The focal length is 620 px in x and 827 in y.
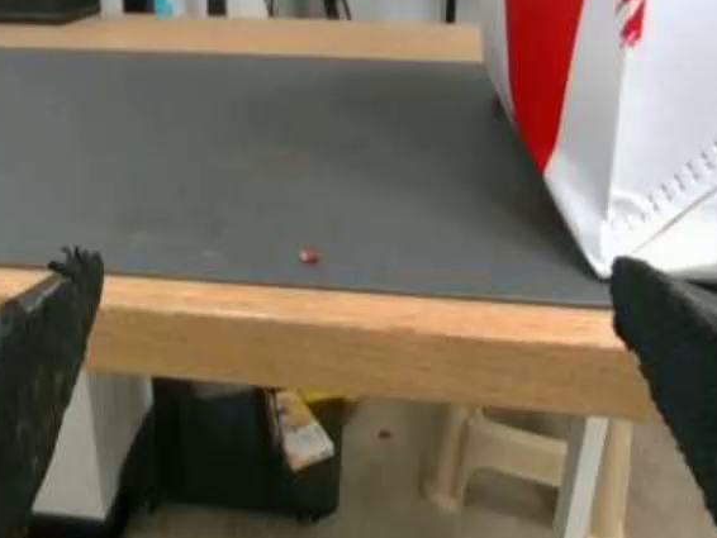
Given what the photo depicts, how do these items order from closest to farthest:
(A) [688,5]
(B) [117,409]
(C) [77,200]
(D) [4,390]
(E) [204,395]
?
(D) [4,390] → (A) [688,5] → (C) [77,200] → (B) [117,409] → (E) [204,395]

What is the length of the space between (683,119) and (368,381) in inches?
5.56

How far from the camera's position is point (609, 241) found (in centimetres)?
25.5

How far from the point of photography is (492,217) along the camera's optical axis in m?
0.310

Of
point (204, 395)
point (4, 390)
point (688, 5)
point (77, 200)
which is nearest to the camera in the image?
point (4, 390)

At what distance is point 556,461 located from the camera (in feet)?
3.986

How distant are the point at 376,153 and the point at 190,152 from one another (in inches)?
4.45

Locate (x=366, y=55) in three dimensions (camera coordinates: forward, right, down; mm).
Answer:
(633, 8, -164)

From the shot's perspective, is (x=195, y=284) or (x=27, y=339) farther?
(x=195, y=284)

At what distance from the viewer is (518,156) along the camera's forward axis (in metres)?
0.383

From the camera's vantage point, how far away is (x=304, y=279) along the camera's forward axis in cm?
25.6

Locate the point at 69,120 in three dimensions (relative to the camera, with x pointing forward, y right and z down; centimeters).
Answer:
(40.9, -19.9, -7.7)

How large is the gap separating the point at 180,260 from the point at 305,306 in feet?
0.201

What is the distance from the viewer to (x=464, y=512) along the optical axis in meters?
1.318

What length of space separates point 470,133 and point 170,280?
236mm

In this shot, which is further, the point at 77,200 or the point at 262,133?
the point at 262,133

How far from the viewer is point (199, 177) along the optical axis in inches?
13.24

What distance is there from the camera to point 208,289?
9.81 inches

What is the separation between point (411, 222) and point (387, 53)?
36.5 centimetres

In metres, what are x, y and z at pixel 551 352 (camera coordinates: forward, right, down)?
(0.239, 0.073, 0.024)

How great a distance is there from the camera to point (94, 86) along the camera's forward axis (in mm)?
482

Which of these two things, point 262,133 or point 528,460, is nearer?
point 262,133

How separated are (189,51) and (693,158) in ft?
1.621
